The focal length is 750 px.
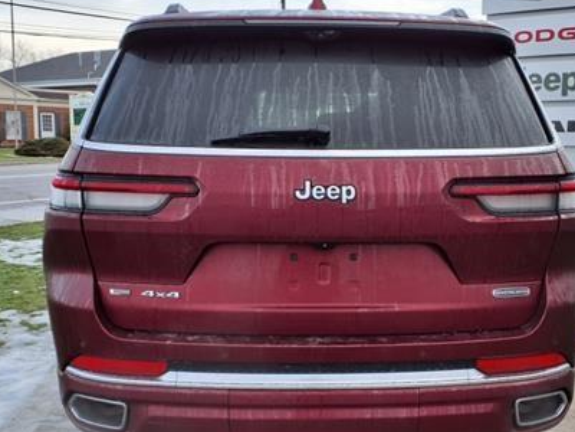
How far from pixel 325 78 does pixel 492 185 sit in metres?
0.68

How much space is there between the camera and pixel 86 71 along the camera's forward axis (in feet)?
238

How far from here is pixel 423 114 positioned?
2.59 metres

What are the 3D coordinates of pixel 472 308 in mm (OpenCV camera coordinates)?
(614, 308, 2455)

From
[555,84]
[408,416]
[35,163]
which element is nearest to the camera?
[408,416]

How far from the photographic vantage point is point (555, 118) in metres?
10.9

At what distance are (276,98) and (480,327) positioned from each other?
3.41 ft

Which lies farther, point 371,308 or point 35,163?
point 35,163

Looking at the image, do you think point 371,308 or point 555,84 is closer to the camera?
point 371,308

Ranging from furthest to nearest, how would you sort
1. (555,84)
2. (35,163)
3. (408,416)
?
(35,163) → (555,84) → (408,416)

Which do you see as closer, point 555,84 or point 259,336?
point 259,336

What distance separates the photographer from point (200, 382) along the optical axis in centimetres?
242

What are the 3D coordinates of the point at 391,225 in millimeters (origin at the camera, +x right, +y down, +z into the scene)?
(336, 30, 2401)

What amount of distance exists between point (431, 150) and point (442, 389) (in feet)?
2.60

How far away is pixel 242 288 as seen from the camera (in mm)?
2428

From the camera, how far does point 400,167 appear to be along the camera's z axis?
2.44 m

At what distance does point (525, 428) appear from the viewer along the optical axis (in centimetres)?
254

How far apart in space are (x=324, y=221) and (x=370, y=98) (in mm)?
503

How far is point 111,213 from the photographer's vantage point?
2457 millimetres

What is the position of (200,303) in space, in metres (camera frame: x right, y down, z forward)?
(-0.28, 0.28, 2.43)

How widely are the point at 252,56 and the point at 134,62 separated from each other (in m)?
0.43

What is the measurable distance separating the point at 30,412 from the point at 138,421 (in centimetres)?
179

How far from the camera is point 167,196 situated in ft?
7.96
